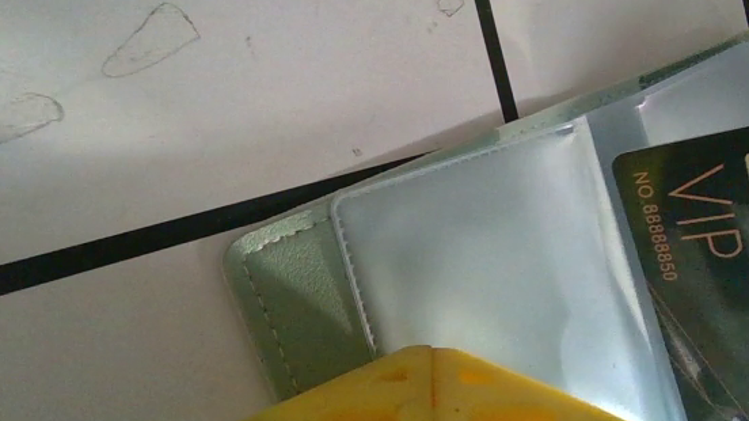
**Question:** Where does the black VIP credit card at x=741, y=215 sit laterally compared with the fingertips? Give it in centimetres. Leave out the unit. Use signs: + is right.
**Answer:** +6

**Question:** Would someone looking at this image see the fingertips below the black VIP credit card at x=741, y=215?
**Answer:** yes

